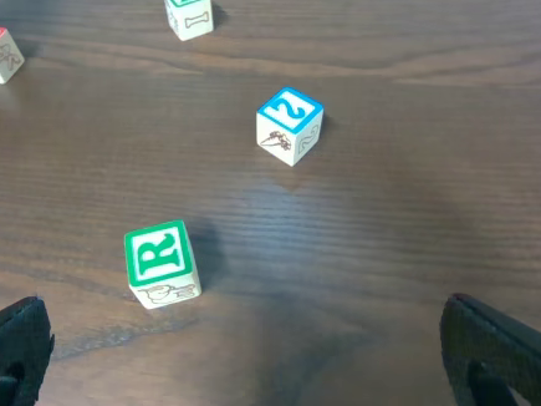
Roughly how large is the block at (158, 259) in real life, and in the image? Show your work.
True size ≈ 3.9 cm
Edges: (150, 227), (170, 302)
Size in pixels = √((170 - 150)² + (302 - 227)²) = 78 px
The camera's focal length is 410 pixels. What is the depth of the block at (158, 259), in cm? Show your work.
Depth = focal length · true size / size in pixels = 410 · 3.9 / 78 = 20.5 cm
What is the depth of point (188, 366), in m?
0.189
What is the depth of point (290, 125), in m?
0.232
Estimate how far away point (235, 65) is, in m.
0.312
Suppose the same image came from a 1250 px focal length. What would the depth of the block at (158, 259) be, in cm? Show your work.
Depth = focal length · true size / size in pixels = 1250 · 3.9 / 78 = 62.5 cm
